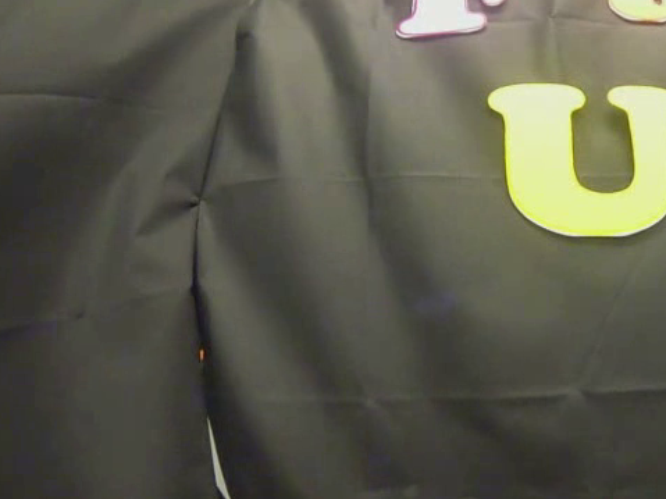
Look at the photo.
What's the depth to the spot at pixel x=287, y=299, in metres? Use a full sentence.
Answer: The distance from the camera to the spot at pixel x=287, y=299 is 0.714 metres.
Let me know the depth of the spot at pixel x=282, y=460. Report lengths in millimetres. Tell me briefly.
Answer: The spot at pixel x=282, y=460 sits 661 millimetres from the camera.
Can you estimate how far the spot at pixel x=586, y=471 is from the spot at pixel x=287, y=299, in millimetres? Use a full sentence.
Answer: The spot at pixel x=287, y=299 and the spot at pixel x=586, y=471 sit about 570 millimetres from each other.
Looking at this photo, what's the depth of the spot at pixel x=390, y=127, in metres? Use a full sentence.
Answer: The estimated depth of the spot at pixel x=390, y=127 from the camera is 0.757 metres.
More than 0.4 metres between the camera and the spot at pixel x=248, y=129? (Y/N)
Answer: Y
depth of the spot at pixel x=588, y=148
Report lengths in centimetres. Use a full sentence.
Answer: The distance from the camera to the spot at pixel x=588, y=148 is 65.7 centimetres.
